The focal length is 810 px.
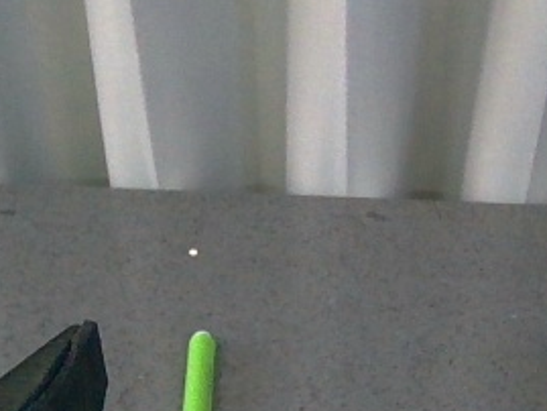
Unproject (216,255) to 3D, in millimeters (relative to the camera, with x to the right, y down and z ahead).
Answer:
(-40, 36, 594)

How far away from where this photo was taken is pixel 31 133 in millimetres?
694

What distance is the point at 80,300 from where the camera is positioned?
21.74 inches

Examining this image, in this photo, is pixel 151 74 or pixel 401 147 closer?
pixel 151 74

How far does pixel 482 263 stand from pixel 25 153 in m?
0.387

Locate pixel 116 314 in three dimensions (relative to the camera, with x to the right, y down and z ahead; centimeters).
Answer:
(-10.0, 7.0, 53.9)

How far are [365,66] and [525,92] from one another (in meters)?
0.123

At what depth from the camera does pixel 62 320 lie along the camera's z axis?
534mm

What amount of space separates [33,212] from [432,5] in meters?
0.342

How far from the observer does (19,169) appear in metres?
0.701

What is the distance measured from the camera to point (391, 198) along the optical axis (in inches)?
25.92

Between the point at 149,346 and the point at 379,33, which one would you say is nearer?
the point at 149,346

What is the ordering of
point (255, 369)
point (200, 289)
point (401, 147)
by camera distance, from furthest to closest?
1. point (401, 147)
2. point (200, 289)
3. point (255, 369)

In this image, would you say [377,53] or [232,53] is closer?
[377,53]

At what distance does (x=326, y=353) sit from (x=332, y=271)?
0.275 feet

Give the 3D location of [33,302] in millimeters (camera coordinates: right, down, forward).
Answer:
(-156, 63, 551)

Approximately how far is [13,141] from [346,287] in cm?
31.2

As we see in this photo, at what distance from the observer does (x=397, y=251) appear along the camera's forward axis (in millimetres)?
597

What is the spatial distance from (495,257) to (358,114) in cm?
14.7

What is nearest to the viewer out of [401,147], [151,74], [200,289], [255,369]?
[255,369]

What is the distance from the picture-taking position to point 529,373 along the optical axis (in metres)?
0.486

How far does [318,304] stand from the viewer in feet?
1.785

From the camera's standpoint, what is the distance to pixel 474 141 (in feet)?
2.106
